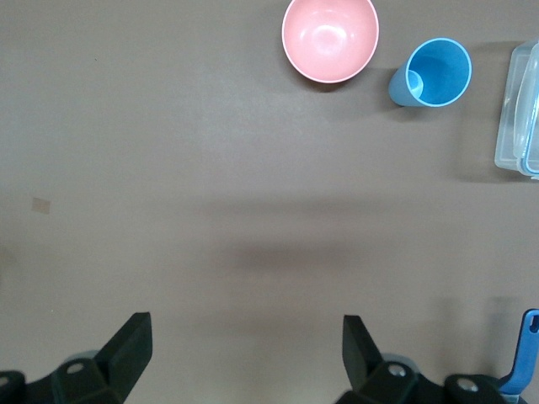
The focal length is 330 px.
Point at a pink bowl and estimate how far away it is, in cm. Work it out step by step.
Position in the image: (330, 35)
Edge pixels: (283, 41), (376, 41)
Apparent span = 376 - 283 = 93 px
Real span ≈ 13.2 cm
Depth = focal length · real span / apparent span = 330 · 13.2 / 93 = 46.8 cm
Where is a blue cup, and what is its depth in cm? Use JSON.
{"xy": [434, 76], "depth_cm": 47.3}
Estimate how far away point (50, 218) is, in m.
0.554
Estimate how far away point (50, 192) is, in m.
0.546
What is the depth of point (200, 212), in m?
0.548
